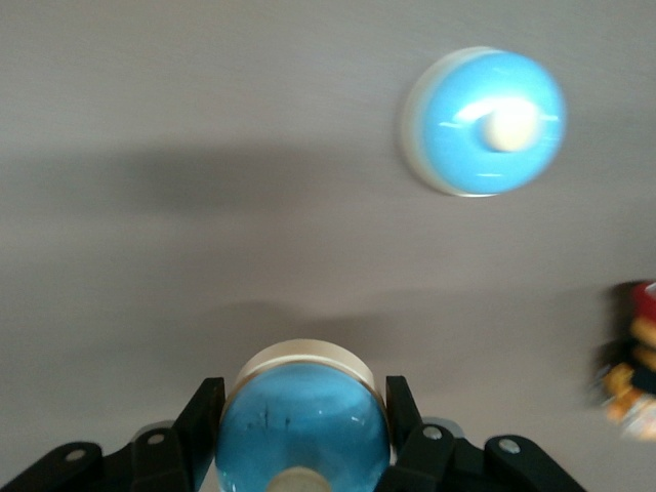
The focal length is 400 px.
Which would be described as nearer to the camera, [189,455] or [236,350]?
[189,455]

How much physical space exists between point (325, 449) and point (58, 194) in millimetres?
169

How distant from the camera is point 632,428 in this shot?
20.0cm

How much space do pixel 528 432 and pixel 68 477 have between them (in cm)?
22.9

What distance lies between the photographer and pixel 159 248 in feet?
0.636

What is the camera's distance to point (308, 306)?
0.204 metres

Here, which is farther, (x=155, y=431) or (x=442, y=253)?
(x=442, y=253)

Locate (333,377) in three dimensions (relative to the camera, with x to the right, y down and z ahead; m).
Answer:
(0.001, 0.040, 0.122)

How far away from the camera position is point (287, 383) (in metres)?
0.119

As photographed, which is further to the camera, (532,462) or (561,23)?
(561,23)

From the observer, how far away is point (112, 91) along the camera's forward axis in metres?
0.173

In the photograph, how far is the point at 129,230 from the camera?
7.53 inches

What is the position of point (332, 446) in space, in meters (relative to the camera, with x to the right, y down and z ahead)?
(0.001, 0.056, 0.111)

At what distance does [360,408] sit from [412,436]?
0.055ft

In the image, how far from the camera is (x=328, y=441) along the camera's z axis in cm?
11.1

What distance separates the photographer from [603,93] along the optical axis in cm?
17.8

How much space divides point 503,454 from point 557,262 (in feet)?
0.428

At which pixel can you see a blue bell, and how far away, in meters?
(302, 420), 0.112 meters
